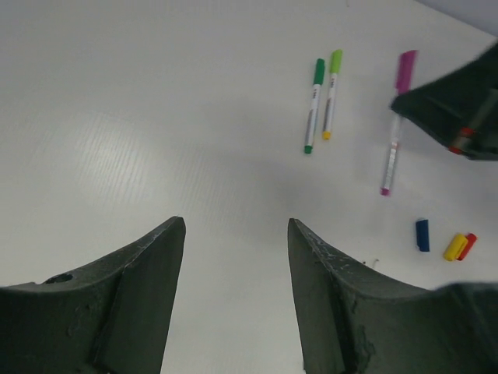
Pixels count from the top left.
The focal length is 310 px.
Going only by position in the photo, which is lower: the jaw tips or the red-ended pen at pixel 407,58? the jaw tips
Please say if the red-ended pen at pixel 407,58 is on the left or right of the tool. right
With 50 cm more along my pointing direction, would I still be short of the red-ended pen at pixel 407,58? no
